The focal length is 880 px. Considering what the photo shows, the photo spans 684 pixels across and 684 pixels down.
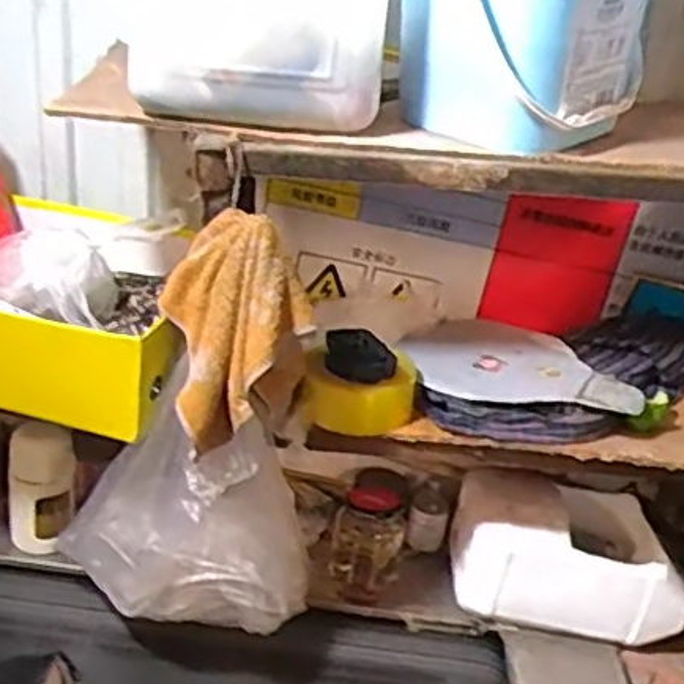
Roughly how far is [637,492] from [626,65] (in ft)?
1.986

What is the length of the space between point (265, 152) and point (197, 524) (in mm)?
372

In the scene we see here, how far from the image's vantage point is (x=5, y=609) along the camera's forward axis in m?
1.014

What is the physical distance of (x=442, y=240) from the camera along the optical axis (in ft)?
3.634

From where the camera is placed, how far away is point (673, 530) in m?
1.189

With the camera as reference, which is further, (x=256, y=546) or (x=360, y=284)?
(x=360, y=284)

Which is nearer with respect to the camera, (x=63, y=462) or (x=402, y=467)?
(x=63, y=462)

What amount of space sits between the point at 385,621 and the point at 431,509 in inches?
7.12

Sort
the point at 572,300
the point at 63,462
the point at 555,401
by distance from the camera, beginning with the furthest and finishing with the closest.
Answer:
the point at 572,300
the point at 63,462
the point at 555,401

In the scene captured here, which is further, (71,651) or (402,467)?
(402,467)

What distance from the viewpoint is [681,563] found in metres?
1.201

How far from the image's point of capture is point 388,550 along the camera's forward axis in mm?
1061

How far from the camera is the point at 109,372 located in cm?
81.5

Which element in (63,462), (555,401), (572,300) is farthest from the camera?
(572,300)

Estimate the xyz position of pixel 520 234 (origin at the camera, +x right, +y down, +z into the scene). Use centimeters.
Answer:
(22.2, -13.4, 109.0)

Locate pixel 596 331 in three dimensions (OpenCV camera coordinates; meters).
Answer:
(0.304, -0.012, 1.053)

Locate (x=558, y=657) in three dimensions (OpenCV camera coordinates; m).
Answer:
(0.249, 0.364, 1.025)

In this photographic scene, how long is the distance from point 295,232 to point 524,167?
1.199 feet

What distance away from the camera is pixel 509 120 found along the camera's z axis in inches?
33.04

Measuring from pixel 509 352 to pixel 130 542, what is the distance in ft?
1.532

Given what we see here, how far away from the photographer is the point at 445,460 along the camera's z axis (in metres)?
1.175

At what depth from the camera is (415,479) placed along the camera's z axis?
47.49 inches

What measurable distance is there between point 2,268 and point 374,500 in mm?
489
